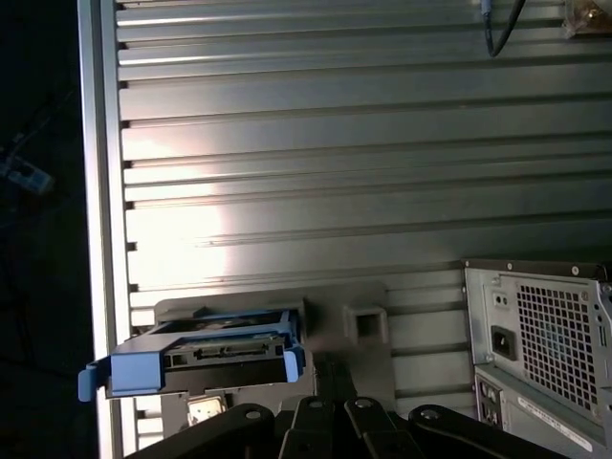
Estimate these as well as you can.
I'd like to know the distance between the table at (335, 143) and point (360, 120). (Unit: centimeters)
The distance is about 3.5 cm.
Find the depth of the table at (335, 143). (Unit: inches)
14.6 in from the camera.
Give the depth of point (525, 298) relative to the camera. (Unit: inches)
About 11.4 in.
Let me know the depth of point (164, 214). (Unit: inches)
Maybe 14.3 in.
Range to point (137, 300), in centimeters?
Roughly 35.9 cm from the viewpoint.
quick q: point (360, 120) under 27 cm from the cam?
no
